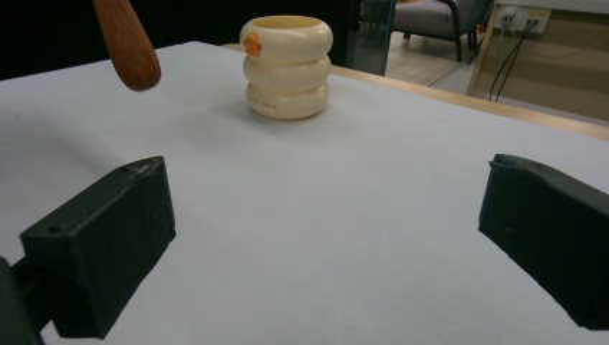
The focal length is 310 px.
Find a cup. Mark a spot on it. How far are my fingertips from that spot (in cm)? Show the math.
Where the fingertips would meet: pixel (328, 190), depth ≈ 11.2 cm
Cup: pixel (286, 40), depth ≈ 31.2 cm
Forward = object depth − fingertip depth = 31.2 − 11.2 = 20.0 cm
Right of the fingertips ≈ -2.6 cm
Down from the fingertips ≈ -13.8 cm
Total distance = √(forward² + right² + down²) = √(20.0² + (-2.6)² + (-13.8)²) = 24.4 cm
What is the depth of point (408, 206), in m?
0.247
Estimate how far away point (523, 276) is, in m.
0.194
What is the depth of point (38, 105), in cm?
39.5
